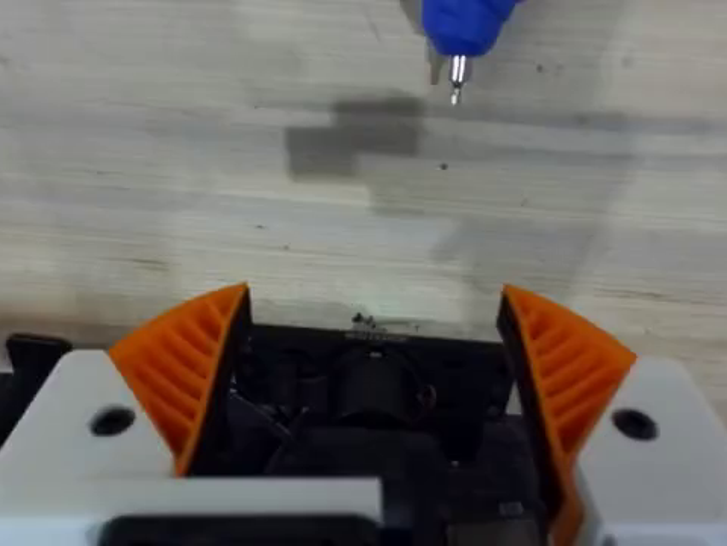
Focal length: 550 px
Need the farther of the point at (x=517, y=69) and the point at (x=350, y=331) from the camera.
The point at (x=350, y=331).
Need the farther of the point at (x=165, y=481) and the point at (x=436, y=40) from the camera.
The point at (x=436, y=40).
Need the farther of the point at (x=562, y=322) and the point at (x=23, y=217) from the camera.
The point at (x=23, y=217).
Need depth of the point at (x=270, y=340) from the camera.
15.2 in.
Give an estimate of the distance between the point at (x=517, y=69) and the point at (x=562, y=322).
7.3 in.
